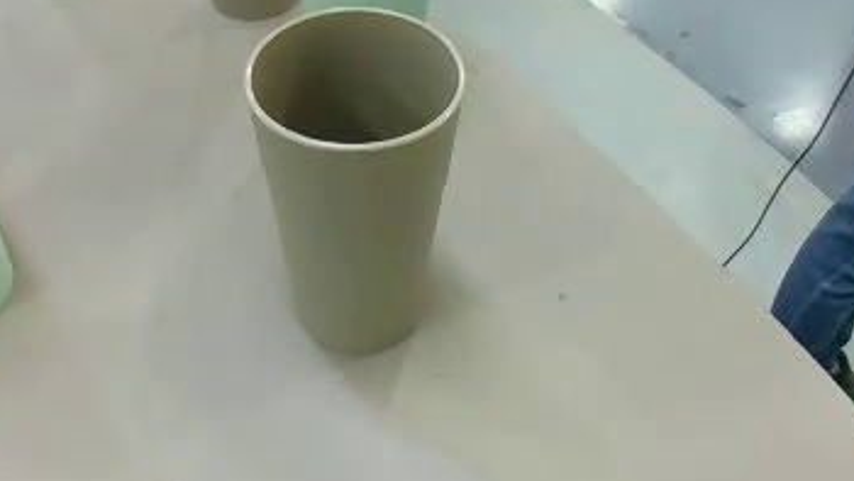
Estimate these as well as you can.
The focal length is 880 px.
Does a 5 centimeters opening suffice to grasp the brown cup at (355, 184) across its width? No
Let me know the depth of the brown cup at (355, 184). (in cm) Around 33.1 centimeters
